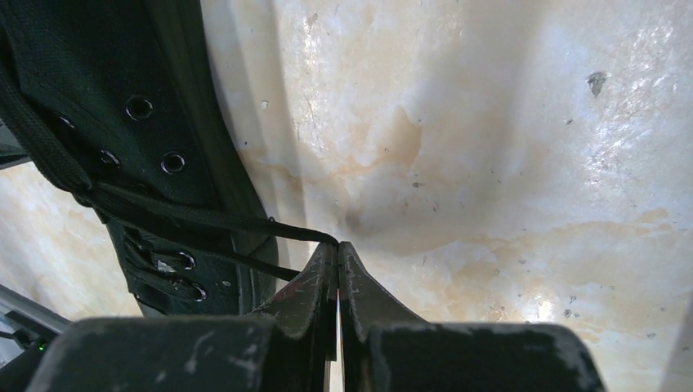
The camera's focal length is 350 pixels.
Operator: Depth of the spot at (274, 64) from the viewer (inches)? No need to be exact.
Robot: Estimated at 5 in.
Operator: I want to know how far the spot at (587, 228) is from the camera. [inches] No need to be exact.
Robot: It's 4 in away.
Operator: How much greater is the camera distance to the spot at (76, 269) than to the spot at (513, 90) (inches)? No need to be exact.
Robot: About 8 in further away.
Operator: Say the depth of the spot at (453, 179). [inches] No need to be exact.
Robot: The depth is 5 in.
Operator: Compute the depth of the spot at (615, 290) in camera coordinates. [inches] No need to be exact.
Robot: It's about 5 in away.
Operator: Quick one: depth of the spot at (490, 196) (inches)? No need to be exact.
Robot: That's 5 in.
